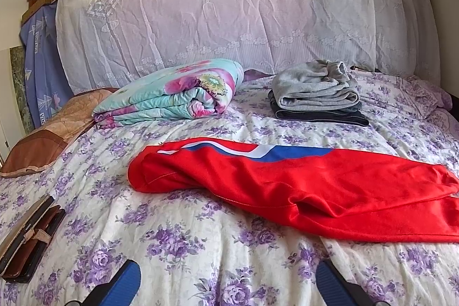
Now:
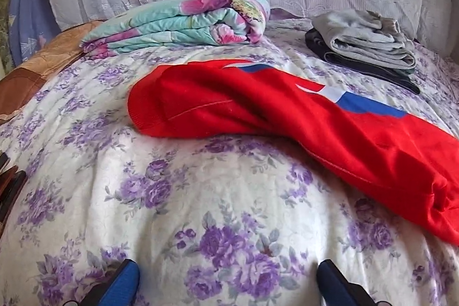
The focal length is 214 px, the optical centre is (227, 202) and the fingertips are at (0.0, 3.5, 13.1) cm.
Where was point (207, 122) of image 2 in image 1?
[166, 184]
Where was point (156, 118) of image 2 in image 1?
[142, 183]
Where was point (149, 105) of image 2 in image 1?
[138, 176]
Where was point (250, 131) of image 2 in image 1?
[189, 187]
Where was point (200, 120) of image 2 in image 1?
[162, 183]
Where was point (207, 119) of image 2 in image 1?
[166, 183]
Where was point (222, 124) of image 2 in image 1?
[173, 184]
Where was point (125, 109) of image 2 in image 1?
[127, 176]
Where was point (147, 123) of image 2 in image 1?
[138, 185]
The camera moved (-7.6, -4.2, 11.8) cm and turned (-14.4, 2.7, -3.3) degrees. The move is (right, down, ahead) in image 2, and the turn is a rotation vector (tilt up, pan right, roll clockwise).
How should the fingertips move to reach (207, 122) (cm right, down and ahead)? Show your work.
In image 1: (166, 184)
Lens distortion: small
Without the rotation = (166, 184) rotated by (14.4, -2.7, 3.3) degrees = (154, 123)
Parallax in x = 154 − 207 = -53 px
Pixels from centre = 154 − 227 = -73 px
Depth = (focal length × move right − pixels from centre × move ahead) / parallax = (214 × (-7.6) − (-73) × 11.8) / (-53) = (-1626.4 − (-861.4)) / (-53) = -765 / (-53) = 14.4 cm
Right of the camera ≈ -1.5 cm
Down from the camera ≈ -5.7 cm
From the fingertips = (right, down, depth) − fingertips = (-1.5, -5.7, 14.4) − (0.0, 3.5, 13.1) = (-1.5, -9.2, 1.3) cm
Is that point where the fingertips would close? no
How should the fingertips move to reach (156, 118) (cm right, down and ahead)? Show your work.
In image 1: (142, 183)
Lens distortion: too large to triangulate
Depth ≈ 14.3 cm
Right of the camera ≈ -5.3 cm
Down from the camera ≈ -6.2 cm
From the fingertips = (right, down, depth) − fingertips = (-5.3, -6.2, 14.3) − (0.0, 3.5, 13.1) = (-5.3, -9.7, 1.2) cm
Is that point where the fingertips would close? no
